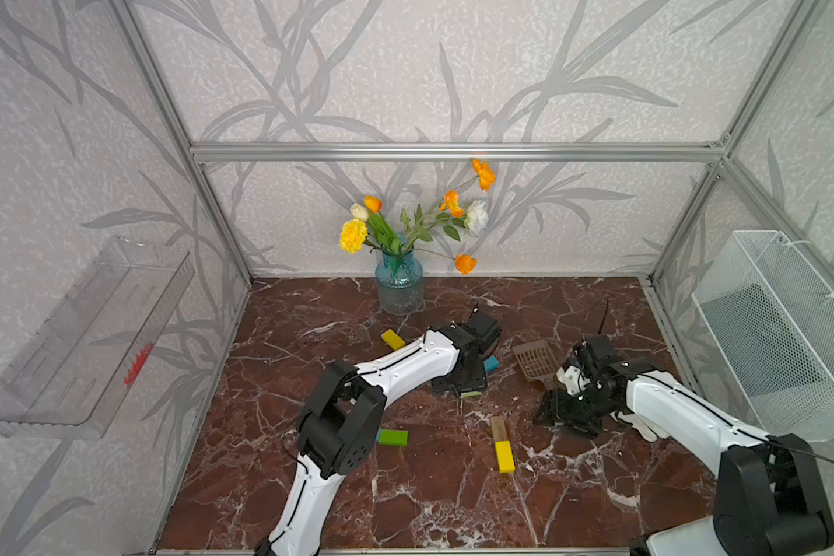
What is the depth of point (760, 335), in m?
1.002
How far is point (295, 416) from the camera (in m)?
0.964
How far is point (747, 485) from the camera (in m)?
0.438
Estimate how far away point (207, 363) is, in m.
1.079
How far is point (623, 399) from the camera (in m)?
0.640
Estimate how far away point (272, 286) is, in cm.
122.6
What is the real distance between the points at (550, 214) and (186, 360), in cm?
96.3
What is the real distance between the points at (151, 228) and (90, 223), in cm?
15.7
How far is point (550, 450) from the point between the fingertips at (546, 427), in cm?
7.2
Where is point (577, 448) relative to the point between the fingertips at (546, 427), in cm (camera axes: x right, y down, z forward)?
7.5, 5.5, 3.6
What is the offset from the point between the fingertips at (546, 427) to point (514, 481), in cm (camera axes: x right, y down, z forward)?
-6.5, 10.9, -0.5
